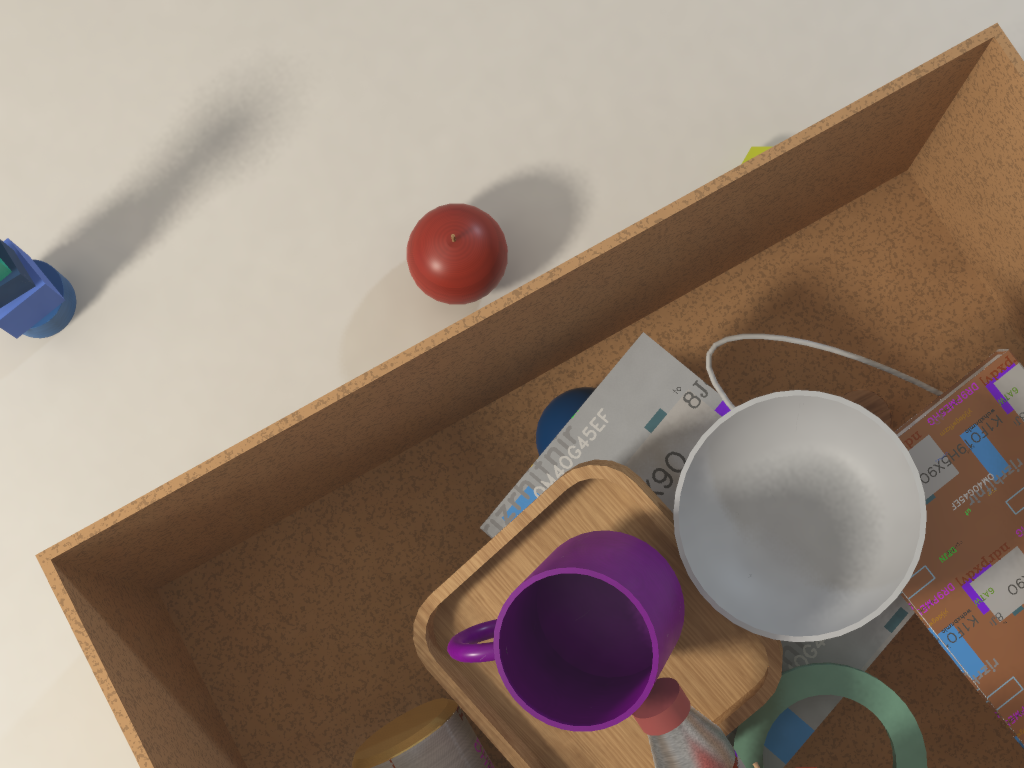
[request] Distance of the mug at pixel (583, 632) from the lens (metres)?
[reply] 0.867 m
[request] Which is closest to the camera between the point at (1019, 39) and the bowl at pixel (800, 516)?
[reply] The bowl at pixel (800, 516)
[request] how far away is the point at (354, 713) from the camera in this shot
(in metres)
[reply] 1.001 m
[request] Estimate depth: the point at (362, 562). (in metres)
[reply] 1.021 m
[request] Tell me: the point at (389, 189) or the point at (701, 542), which is nearer the camera?
[reply] The point at (701, 542)
